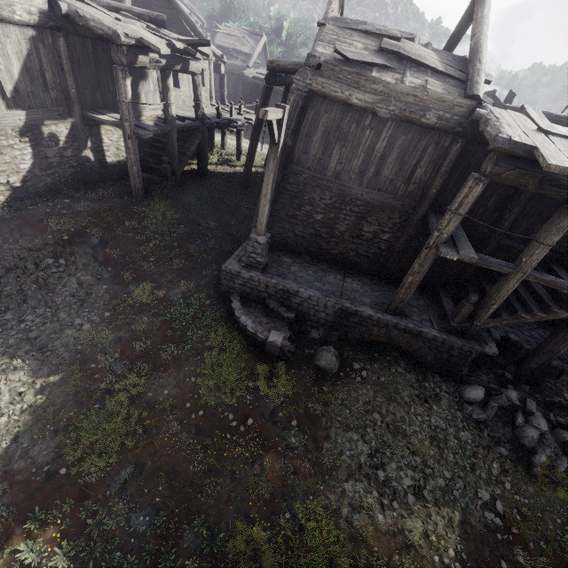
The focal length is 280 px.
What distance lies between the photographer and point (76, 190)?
1082 cm

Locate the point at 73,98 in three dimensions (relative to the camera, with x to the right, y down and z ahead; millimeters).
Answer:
(-7300, -6409, 9836)

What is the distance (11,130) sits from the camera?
848 centimetres

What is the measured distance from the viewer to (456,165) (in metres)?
8.51

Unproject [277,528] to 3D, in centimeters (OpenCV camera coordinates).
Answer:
(-14, 502, 583)

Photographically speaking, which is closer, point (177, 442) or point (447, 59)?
point (177, 442)

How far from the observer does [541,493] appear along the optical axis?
7250 mm

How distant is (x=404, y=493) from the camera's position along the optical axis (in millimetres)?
6820

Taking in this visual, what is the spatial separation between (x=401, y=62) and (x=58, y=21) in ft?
34.4

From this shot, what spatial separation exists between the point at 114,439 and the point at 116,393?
120 cm

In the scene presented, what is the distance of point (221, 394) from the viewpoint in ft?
25.0

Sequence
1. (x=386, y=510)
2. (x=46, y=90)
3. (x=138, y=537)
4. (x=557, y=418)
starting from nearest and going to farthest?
(x=138, y=537) → (x=386, y=510) → (x=557, y=418) → (x=46, y=90)

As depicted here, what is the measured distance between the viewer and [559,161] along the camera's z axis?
549 centimetres

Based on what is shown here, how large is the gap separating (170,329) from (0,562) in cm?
527

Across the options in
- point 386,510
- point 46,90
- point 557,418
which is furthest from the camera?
point 46,90

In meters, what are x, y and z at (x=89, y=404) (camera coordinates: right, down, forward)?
(-4.70, 2.90, 6.85)

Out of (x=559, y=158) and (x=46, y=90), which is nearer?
(x=559, y=158)

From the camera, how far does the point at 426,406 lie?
8398mm

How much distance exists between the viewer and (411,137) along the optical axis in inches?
331

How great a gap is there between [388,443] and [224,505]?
171 inches

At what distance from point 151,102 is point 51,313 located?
10.5m

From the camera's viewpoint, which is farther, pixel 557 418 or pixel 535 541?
pixel 557 418

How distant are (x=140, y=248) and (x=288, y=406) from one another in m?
7.56
